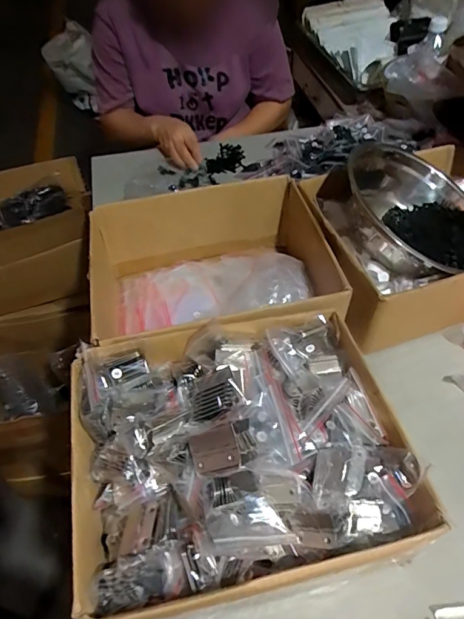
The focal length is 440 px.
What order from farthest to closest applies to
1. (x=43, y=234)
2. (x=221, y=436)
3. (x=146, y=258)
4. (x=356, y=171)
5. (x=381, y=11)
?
(x=381, y=11) > (x=43, y=234) > (x=146, y=258) > (x=356, y=171) > (x=221, y=436)

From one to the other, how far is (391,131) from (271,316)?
1.569 feet

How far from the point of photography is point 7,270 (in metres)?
1.101

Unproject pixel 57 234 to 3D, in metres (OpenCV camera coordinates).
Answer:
(-0.409, -0.176, 1.034)

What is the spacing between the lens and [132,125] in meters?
1.155

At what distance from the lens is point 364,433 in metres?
0.429

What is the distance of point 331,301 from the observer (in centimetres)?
51.6

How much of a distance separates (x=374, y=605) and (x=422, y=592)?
50 millimetres

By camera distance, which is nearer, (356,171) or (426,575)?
(426,575)

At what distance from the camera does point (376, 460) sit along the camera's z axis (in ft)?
1.349

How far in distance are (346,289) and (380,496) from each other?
23.0 centimetres

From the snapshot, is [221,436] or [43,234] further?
[43,234]

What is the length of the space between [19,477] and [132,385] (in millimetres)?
917

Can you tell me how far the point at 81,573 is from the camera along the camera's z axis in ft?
1.152

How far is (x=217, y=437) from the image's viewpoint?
36.9 cm

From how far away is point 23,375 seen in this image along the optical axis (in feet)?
4.264

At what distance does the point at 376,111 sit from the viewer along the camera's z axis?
1.050 meters

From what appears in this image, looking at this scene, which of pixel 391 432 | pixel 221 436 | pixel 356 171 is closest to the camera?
pixel 221 436

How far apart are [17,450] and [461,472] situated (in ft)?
3.214

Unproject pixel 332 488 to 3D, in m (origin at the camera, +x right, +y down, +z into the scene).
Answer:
(0.090, 0.160, 0.394)

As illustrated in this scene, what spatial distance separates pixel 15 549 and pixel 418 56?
154.0cm

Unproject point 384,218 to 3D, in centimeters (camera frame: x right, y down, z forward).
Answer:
(23.3, -13.8, 67.1)

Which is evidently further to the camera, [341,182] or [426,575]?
[341,182]
